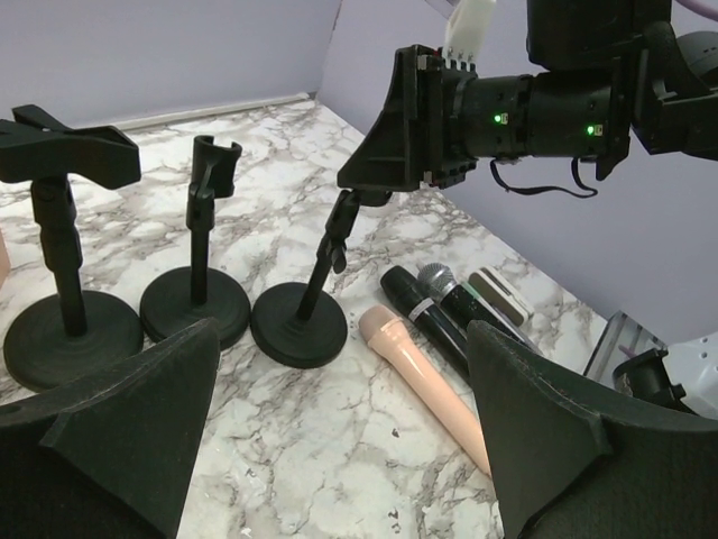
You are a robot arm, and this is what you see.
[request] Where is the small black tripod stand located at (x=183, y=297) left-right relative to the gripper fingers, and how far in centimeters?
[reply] 18.1 cm to the left
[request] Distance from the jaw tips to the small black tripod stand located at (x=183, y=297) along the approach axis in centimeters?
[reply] 19.7 cm
